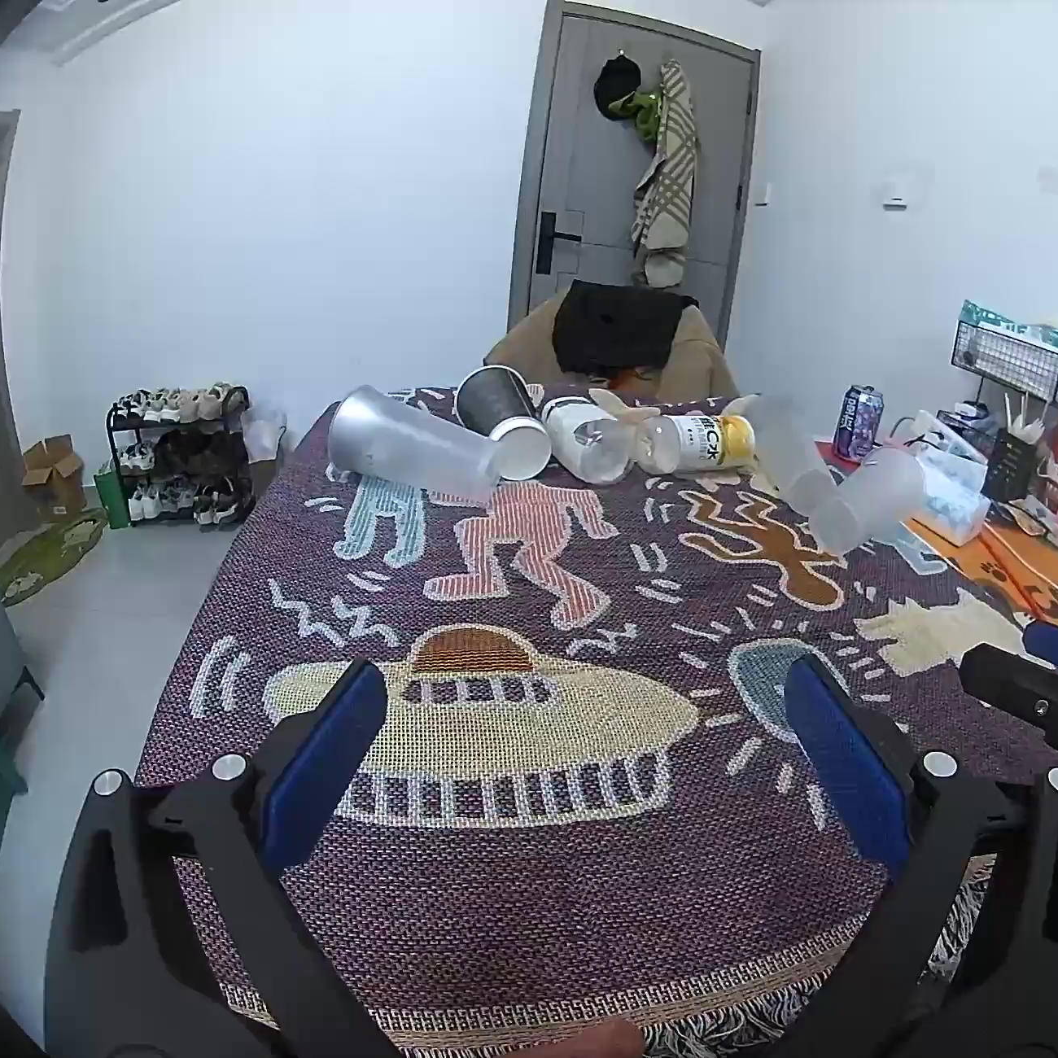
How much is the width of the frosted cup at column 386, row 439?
roughly 68 millimeters

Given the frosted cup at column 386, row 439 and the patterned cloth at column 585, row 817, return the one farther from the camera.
the frosted cup

